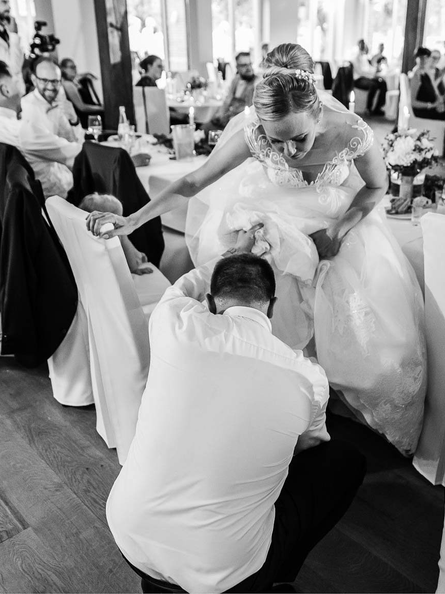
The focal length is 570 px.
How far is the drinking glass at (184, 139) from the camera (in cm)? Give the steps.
Opposite edges: (183, 124), (183, 158)
Real size ≈ 20.7 cm
Size in the image = 158 − 124 = 34 px
Depth = focal length × real size / size in the image = 570 × 20.7 / 34 = 347.0 cm
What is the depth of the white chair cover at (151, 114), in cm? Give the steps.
Opposite edges: (151, 87), (151, 135)
Real size ≈ 37.1 cm
Size in the image = 135 − 87 = 48 px
Depth = focal length × real size / size in the image = 570 × 37.1 / 48 = 440.6 cm
